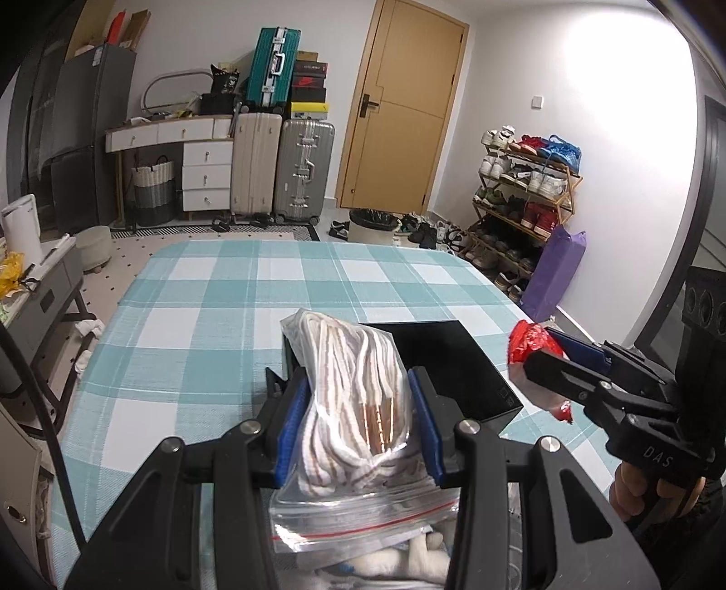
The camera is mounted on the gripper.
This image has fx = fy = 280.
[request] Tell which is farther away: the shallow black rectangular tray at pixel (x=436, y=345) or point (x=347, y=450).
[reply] shallow black rectangular tray at pixel (x=436, y=345)
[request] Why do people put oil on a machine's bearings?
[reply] Oil cuts down friction and wear between the moving parts.
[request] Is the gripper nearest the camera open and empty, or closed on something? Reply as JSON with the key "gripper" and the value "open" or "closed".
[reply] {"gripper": "closed"}
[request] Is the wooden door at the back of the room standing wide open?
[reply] No, it's shut.
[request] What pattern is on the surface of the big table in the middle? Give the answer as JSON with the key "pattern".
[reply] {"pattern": "checked"}
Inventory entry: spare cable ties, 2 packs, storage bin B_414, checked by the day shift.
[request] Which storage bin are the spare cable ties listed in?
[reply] The spare cable ties are listed in storage bin B_414.
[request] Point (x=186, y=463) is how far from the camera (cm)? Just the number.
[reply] 5.8
